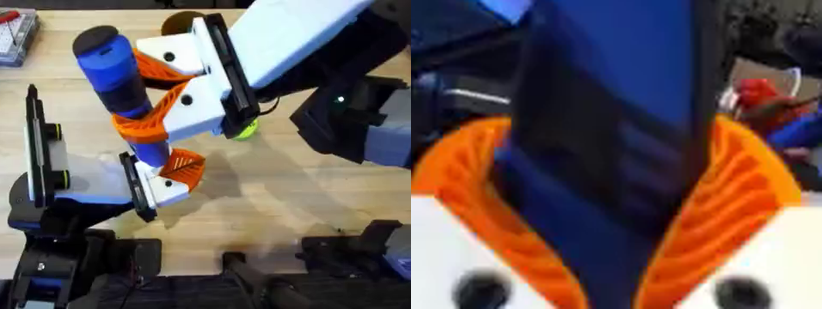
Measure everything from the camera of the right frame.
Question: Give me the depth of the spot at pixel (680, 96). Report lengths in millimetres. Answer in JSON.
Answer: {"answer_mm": 153}

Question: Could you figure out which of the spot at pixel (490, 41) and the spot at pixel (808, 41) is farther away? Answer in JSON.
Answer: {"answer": "spot at pixel (808, 41)"}

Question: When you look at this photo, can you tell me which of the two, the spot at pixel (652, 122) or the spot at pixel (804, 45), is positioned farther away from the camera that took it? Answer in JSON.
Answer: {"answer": "spot at pixel (804, 45)"}

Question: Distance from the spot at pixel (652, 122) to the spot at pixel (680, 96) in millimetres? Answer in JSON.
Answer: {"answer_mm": 8}

